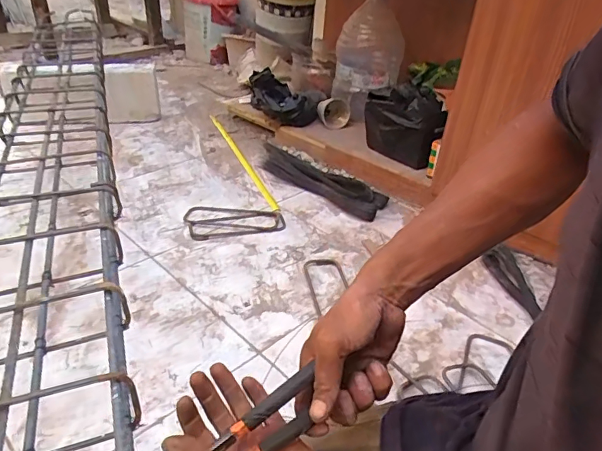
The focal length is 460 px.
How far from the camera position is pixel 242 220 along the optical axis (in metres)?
1.274

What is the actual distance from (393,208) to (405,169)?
0.495ft

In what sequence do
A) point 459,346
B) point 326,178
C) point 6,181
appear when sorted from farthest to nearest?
1. point 326,178
2. point 6,181
3. point 459,346

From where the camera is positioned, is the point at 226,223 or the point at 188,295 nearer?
the point at 188,295

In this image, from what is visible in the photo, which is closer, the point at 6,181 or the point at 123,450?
the point at 123,450

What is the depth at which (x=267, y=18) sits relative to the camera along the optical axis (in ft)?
6.817

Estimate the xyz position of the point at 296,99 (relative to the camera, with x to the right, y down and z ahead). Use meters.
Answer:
(-0.016, -0.460, 1.688)

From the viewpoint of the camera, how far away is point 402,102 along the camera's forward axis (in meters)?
1.367

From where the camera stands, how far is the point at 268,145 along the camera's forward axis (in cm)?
167.8

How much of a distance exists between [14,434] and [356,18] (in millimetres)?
1600

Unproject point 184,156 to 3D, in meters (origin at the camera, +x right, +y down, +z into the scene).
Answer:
(-0.398, -0.236, 1.583)

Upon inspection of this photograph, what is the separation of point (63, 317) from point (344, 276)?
604 millimetres

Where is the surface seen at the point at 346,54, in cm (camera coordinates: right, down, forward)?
(16.1, -60.8, 164.8)

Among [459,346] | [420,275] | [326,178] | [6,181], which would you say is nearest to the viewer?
[420,275]

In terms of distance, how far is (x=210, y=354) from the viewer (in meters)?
0.881

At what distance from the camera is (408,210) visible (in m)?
1.352

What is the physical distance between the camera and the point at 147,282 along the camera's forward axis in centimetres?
103.8

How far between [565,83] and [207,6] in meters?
2.412

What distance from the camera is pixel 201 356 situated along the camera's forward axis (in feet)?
2.866

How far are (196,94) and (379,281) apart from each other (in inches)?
76.87

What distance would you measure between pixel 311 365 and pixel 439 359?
1.850 feet

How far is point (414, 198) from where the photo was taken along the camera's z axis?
1382mm

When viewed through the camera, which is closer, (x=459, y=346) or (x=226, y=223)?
(x=459, y=346)
